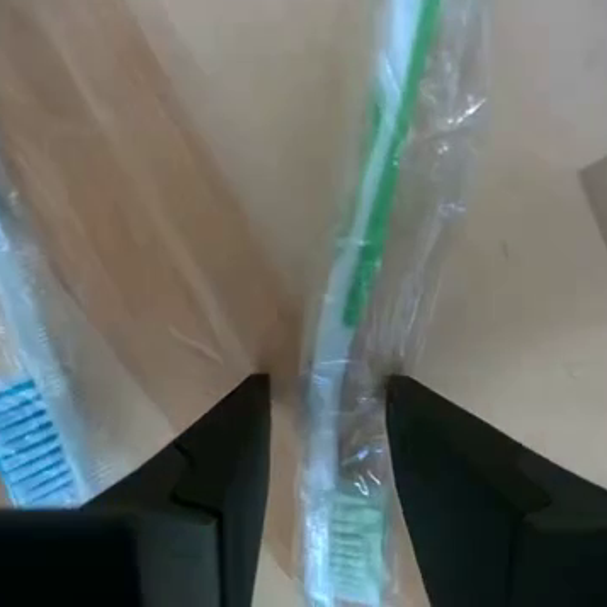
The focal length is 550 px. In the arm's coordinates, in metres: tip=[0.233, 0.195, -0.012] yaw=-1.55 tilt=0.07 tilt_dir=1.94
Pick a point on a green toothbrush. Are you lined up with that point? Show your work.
Green toothbrush: pixel (347, 505)
Where the gripper would land: (328, 394)
Gap right in the image: about 0.005 m
Gap up in the image: about -0.027 m
Image right, in the arm's axes = (cos(yaw), sin(yaw)) = (cos(-1.55), sin(-1.55)) = (0.021, -1.000)
Image up, in the arm's axes = (-sin(yaw), cos(yaw)) = (1.000, 0.021)
Move = gap right * image right + gap up * image up = 0.005 * (0.021, -1.000) + (-0.027) * (1.000, 0.021) = (-0.027, -0.006) m
Goal = tip + move = (0.233, 0.195) + (-0.027, -0.006) = (0.206, 0.189) m
Distance to move = sqrt((-0.027)^2 + (-0.006)^2) = 0.028 m
Lined up (within 0.02 m)? 0.028 >= 0.02, so no
